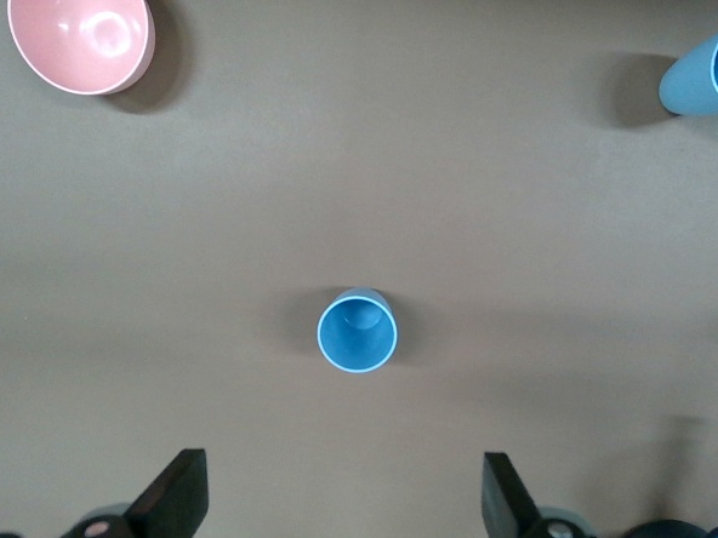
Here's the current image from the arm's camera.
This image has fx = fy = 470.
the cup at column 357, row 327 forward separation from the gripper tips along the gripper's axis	399 mm
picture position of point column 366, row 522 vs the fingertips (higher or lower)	lower
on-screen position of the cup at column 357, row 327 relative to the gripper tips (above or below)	above
